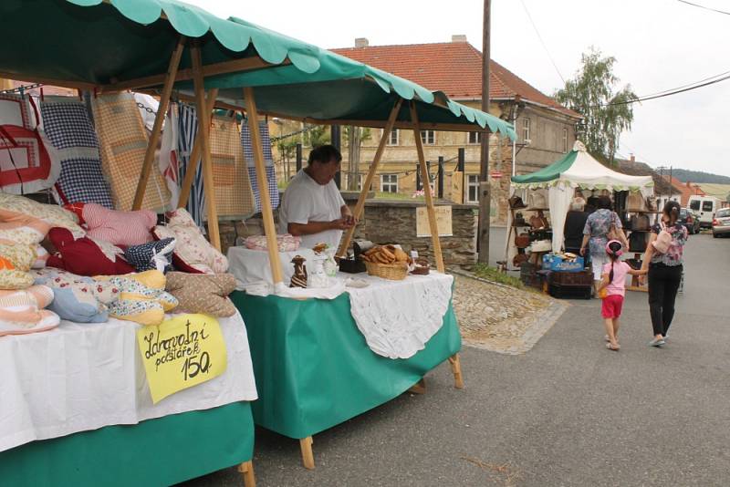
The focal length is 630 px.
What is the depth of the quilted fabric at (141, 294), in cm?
285.0
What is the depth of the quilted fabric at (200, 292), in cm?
311.5
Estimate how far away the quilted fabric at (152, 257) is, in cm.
318.0
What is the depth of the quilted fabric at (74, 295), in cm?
273.8
